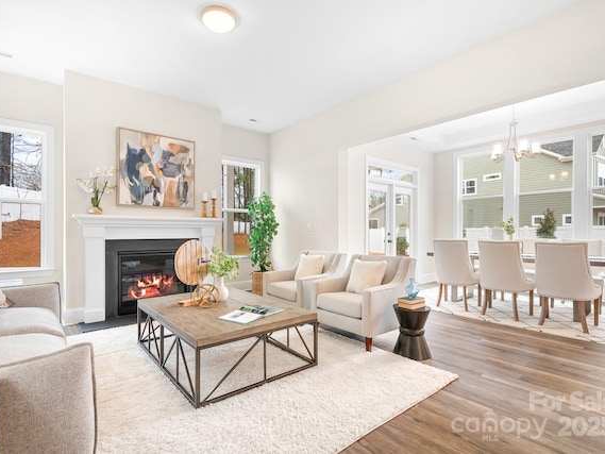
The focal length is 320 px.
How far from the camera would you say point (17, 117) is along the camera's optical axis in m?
3.90

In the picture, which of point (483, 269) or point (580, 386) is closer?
point (580, 386)

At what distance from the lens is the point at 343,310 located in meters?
3.12

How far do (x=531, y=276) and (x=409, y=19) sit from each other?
374 centimetres

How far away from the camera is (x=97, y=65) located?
3.70m

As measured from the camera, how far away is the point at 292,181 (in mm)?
5748

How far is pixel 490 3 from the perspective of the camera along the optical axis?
8.91ft

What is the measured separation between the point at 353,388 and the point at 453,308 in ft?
9.52

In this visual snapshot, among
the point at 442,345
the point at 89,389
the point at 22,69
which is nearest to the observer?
the point at 89,389

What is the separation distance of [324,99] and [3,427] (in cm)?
460

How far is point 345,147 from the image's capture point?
191 inches

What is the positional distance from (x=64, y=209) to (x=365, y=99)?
410cm

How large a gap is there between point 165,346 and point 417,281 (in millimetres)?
5106

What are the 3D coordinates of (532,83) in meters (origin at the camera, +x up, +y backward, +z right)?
(1.31, -2.99, 2.10)

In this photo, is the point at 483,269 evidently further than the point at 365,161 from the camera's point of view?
No

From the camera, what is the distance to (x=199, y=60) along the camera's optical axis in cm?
361

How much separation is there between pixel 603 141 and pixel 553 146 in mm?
630

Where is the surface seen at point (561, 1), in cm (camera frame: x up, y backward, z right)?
(186, -270, 213)

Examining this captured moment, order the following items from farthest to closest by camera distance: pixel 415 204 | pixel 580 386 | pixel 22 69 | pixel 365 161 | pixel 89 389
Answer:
pixel 415 204
pixel 365 161
pixel 22 69
pixel 580 386
pixel 89 389

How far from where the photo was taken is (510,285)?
13.2 ft

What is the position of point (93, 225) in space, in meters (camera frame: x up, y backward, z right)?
(0.01, -3.86, -2.51)

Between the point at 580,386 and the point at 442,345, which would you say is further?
the point at 442,345

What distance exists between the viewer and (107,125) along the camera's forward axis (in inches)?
161
